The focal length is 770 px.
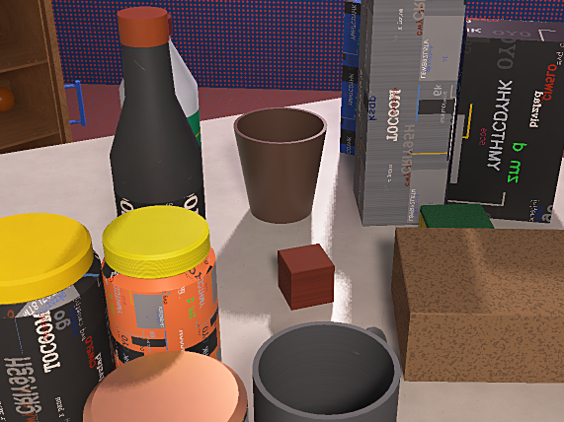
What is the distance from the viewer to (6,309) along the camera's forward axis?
1.368 feet

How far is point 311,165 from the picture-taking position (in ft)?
2.246

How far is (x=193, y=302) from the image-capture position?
415 millimetres

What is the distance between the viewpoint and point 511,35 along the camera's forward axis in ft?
2.104

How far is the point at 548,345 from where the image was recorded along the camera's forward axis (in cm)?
50.1

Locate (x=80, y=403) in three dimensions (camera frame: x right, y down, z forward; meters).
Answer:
(-0.119, 0.114, 0.460)

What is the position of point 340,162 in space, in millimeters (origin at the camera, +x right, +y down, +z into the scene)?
(63, -52, 825)

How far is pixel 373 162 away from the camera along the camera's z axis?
0.673 meters

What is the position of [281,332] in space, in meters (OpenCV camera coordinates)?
(0.000, 0.065, 0.410)

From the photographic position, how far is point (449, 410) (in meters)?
0.496

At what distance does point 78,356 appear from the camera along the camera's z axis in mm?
446

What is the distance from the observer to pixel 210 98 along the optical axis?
2.912m
